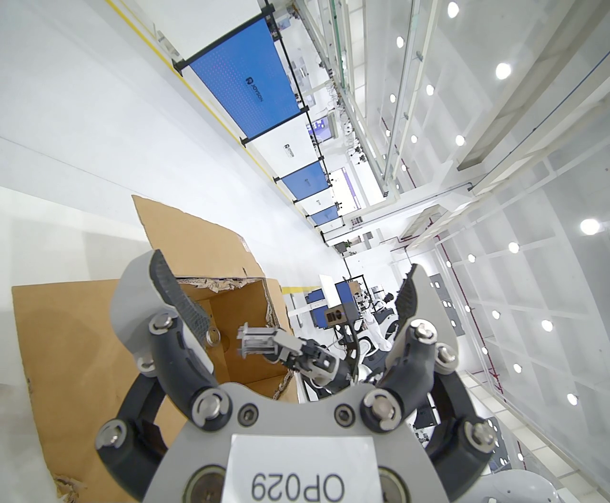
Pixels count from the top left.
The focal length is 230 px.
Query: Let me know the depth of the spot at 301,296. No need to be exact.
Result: 3.68 m
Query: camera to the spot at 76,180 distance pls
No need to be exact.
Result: 0.96 m
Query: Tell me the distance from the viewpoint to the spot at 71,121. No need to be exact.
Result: 1.03 m
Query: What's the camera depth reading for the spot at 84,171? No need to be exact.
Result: 1.01 m
